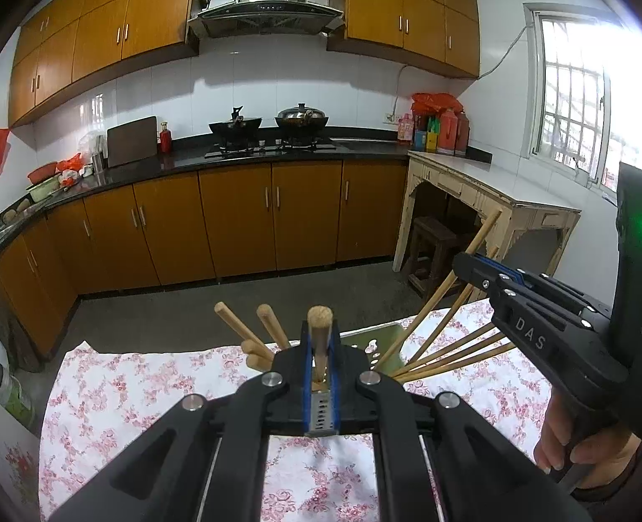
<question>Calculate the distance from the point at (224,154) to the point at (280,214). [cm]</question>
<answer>46.7 cm</answer>
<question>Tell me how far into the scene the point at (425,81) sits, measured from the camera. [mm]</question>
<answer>1651 mm</answer>
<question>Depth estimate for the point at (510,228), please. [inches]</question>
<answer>30.3 in</answer>
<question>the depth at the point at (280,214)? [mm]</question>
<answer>1403 mm</answer>
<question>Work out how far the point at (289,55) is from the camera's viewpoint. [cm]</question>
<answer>135.5 cm</answer>
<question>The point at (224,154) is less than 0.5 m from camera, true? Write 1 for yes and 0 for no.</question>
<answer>0</answer>
